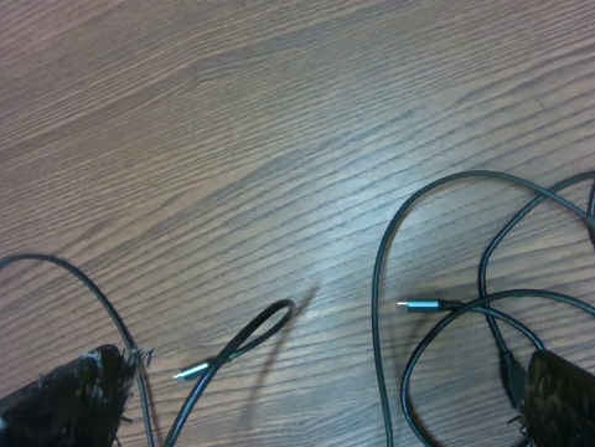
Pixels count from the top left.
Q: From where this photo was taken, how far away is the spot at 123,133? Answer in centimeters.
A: 35.0
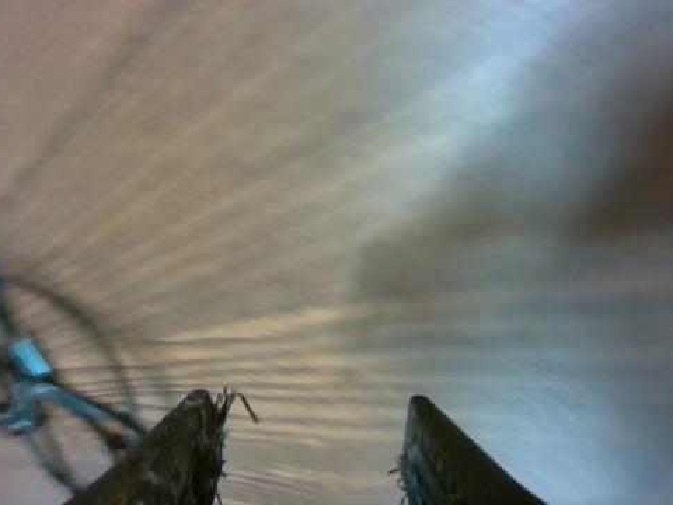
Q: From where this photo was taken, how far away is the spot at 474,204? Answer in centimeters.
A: 12.1
